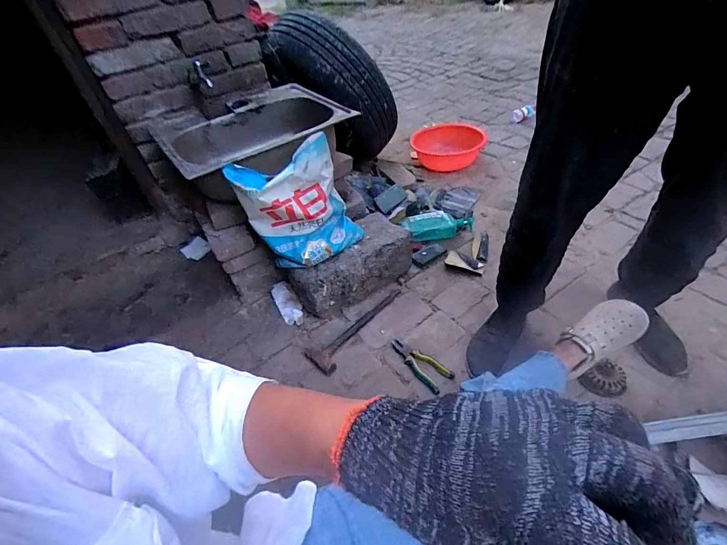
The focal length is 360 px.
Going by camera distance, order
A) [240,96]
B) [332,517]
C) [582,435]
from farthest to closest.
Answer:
1. [240,96]
2. [332,517]
3. [582,435]

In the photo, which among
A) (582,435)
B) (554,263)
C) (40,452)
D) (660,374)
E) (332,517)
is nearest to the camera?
(582,435)

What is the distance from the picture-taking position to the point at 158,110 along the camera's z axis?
115.7cm

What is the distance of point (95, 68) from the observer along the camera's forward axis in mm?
1068

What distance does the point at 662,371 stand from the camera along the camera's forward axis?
88.5cm

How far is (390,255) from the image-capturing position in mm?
1105

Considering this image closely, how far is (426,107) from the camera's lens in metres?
2.44

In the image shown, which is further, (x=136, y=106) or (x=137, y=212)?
(x=137, y=212)

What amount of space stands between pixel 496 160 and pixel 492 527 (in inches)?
71.67

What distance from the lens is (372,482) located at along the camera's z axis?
0.598 ft

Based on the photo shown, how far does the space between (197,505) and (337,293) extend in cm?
80.6

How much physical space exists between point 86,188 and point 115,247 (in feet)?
0.88

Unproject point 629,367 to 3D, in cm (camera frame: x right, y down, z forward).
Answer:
(68.2, 24.3, 90.3)

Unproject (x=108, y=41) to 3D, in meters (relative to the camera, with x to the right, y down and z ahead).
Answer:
(-0.753, -0.685, 1.062)

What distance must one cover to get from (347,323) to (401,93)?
2.16 m

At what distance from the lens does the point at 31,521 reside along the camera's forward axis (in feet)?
0.60

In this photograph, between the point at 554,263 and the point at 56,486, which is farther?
the point at 554,263

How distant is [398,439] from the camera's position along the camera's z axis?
186mm

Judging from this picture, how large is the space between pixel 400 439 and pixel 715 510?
0.86 metres

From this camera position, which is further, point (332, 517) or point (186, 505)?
point (332, 517)

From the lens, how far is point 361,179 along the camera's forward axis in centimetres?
150.2

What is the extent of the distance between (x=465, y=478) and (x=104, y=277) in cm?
159.7

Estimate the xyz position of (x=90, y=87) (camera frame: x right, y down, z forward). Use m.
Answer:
(-0.900, -0.611, 1.187)
